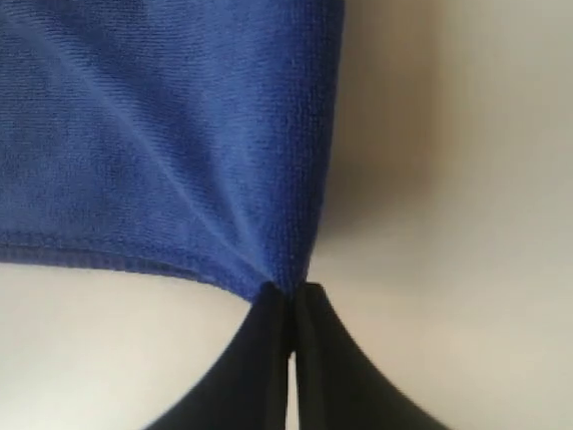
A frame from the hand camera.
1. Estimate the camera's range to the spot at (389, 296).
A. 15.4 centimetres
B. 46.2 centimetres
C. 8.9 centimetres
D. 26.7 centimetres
A
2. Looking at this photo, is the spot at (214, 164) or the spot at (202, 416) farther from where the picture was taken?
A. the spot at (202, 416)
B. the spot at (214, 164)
B
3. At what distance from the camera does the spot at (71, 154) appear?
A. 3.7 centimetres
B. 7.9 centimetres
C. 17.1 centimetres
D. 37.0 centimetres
C
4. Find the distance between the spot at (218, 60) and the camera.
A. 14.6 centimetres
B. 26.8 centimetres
A
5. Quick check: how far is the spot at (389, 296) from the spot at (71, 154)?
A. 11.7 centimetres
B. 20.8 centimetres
A
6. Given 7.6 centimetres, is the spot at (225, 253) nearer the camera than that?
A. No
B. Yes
A
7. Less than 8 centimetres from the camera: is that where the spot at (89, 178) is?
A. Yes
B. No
B
